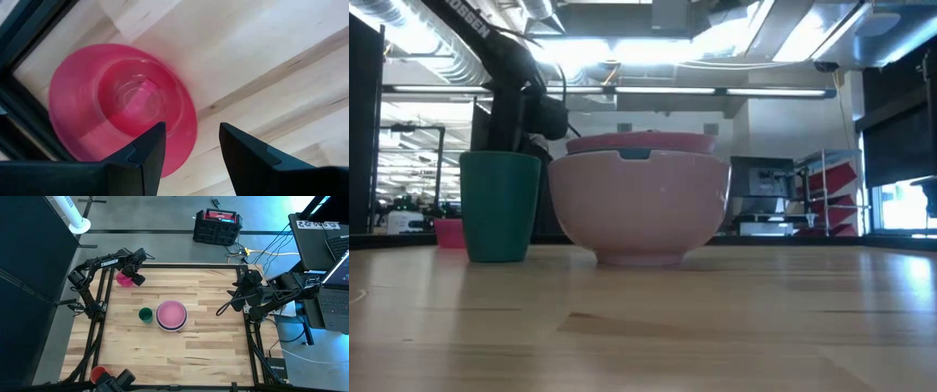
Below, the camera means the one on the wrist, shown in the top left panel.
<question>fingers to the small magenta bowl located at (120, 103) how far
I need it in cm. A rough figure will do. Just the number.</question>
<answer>10</answer>
